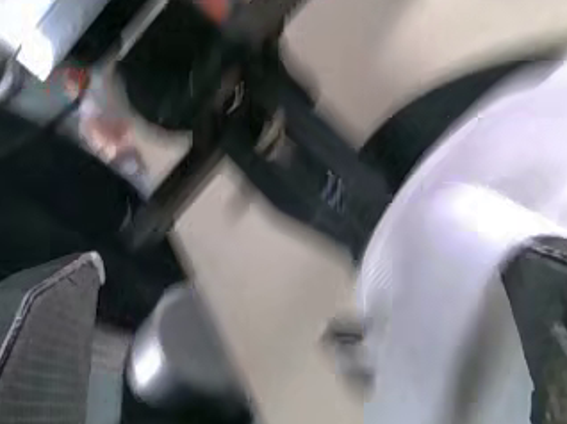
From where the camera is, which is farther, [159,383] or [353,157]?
[159,383]

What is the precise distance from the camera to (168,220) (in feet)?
0.748

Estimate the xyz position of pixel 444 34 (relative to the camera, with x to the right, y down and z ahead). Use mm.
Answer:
(58, -64, 251)

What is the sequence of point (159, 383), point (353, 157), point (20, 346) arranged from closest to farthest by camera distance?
point (20, 346) → point (353, 157) → point (159, 383)

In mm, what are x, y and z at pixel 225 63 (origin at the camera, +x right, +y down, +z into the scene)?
(-17, -44, 206)

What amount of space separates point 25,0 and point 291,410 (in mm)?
162

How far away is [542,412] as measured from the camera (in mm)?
89

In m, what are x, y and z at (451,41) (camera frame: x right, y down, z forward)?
(0.060, -0.060, 0.249)

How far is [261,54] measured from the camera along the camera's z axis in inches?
8.32

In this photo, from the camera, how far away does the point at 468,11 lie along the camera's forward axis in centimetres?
24.9

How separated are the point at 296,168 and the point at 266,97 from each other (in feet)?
0.080

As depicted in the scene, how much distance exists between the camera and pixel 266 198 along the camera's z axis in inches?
8.54

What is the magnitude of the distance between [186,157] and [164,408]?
0.819ft

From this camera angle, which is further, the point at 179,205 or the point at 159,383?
the point at 159,383

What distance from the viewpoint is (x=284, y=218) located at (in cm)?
21.4

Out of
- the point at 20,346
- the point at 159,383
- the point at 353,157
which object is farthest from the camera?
the point at 159,383

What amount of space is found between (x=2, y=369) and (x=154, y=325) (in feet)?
1.250

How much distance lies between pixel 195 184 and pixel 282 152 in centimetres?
3.4

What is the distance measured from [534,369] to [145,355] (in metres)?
0.370

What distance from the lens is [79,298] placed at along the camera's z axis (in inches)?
3.86

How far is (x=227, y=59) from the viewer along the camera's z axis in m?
0.206

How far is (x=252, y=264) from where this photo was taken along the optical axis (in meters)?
0.269
